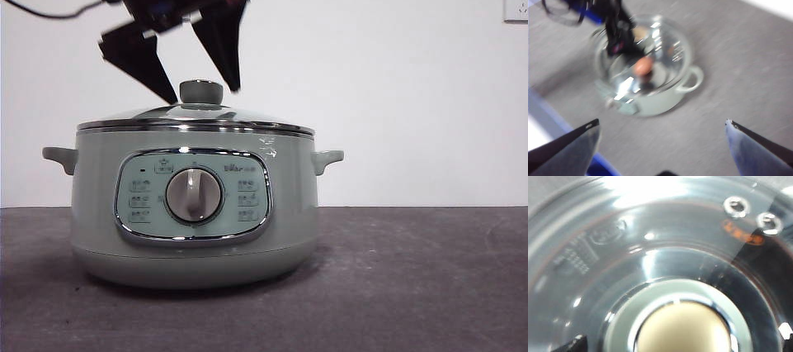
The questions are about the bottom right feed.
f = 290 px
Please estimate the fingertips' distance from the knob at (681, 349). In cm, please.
0.9 centimetres
